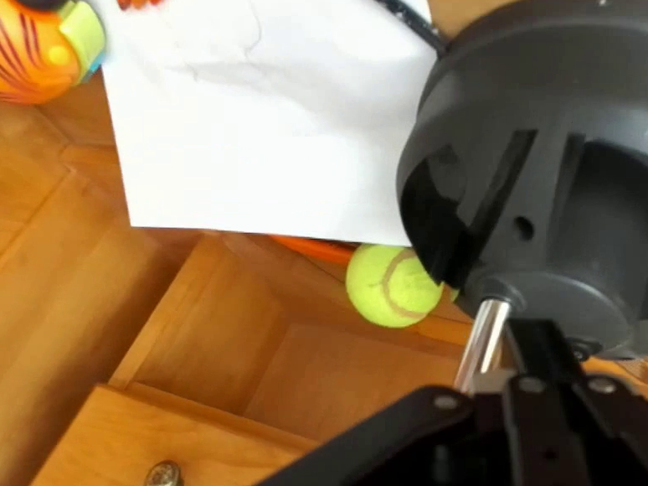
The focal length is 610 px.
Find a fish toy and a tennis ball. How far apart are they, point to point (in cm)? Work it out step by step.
Fish toy: at (11, 40), depth: about 30.2 cm
Tennis ball: at (393, 287), depth: about 37.9 cm
Offset in the image plane: about 22.1 cm
Depth offset = 37.9 - 30.2 = 7.7 cm
Distance = sqrt(offset in the image plane^2 + depth offset^2) = sqrt(22.1^2 + 7.7^2) = 23.4 cm
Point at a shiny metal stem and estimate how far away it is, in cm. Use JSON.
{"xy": [486, 338], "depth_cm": 23.8}
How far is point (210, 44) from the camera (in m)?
0.31
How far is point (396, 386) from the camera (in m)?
0.55
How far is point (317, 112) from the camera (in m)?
0.33
